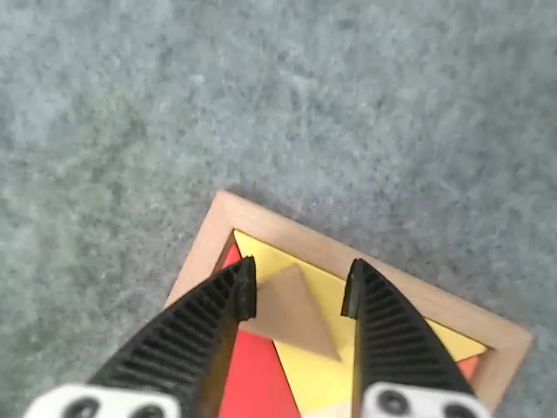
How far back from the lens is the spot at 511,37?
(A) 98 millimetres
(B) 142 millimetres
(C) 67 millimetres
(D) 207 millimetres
(B)

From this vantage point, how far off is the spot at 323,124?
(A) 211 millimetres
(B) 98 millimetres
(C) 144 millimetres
(C)

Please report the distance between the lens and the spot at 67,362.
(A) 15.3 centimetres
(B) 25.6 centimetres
(A)

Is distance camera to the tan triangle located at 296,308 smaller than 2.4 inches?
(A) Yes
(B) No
(B)

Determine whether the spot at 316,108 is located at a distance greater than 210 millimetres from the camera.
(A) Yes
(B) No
(B)

